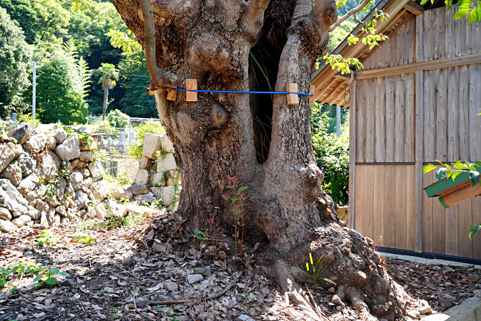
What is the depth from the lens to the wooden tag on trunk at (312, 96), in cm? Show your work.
Edges: (312, 84), (311, 105)
Physical size parallel to the image plane ≈ 25.0 cm
Size in pixels = sqrt((312 - 311)^2 + (105 - 84)^2) = 21 px
Focal length ≈ 370 px
Depth = focal length * physical size / size in pixels = 370 * 25.0 / 21 = 440.5 cm
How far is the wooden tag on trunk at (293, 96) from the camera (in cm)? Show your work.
Edges: (291, 82), (293, 104)
Physical size parallel to the image plane ≈ 23.1 cm
Size in pixels = sqrt((293 - 291)^2 + (104 - 82)^2) = 22 px
Depth = focal length * physical size / size in pixels = 370 * 23.1 / 22 = 388.5 cm
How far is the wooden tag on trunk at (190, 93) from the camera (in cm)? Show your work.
Edges: (191, 78), (191, 101)
Physical size parallel to the image plane ≈ 22.2 cm
Size in pixels = 101 - 78 = 23 px
Depth = focal length * physical size / size in pixels = 370 * 22.2 / 23 = 357.1 cm
